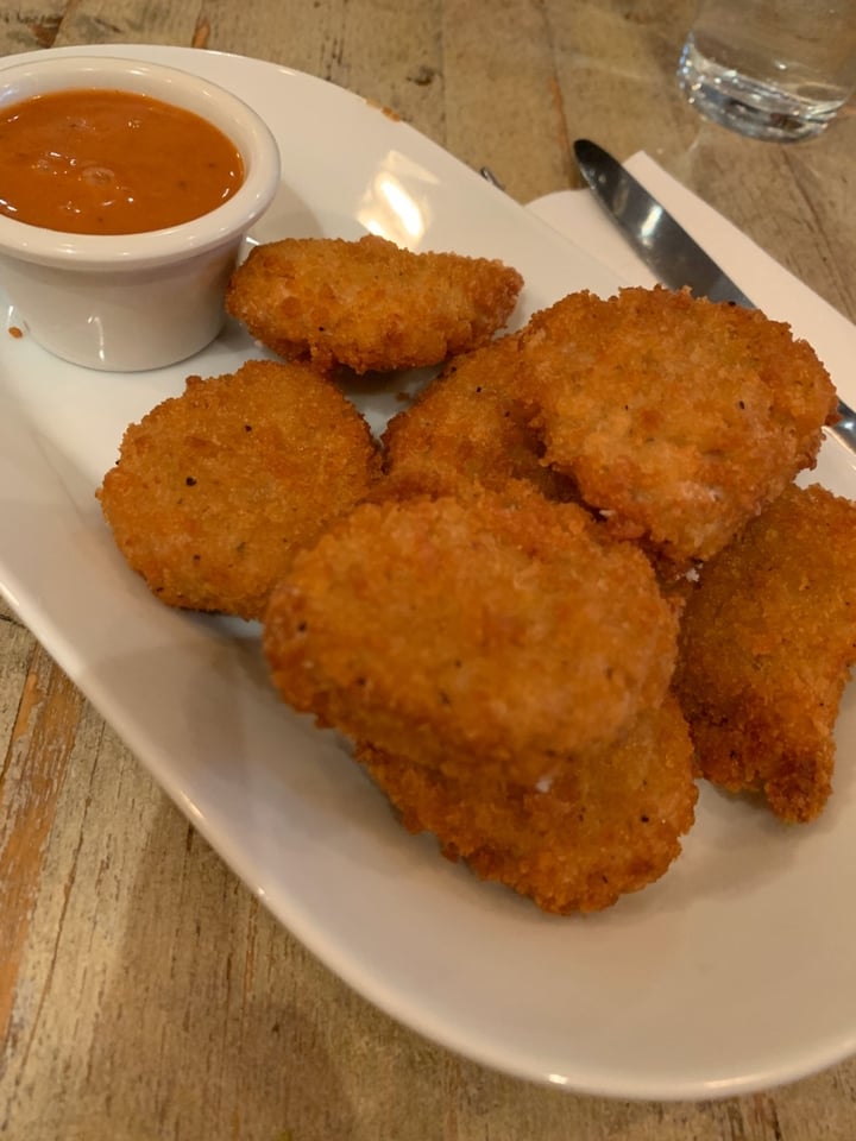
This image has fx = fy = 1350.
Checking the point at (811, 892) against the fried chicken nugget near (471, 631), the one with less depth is the fried chicken nugget near (471, 631).
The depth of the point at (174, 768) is 24cm.
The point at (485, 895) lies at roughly 25cm from the camera.
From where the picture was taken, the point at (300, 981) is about 27cm away.
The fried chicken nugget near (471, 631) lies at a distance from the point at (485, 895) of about 6cm.
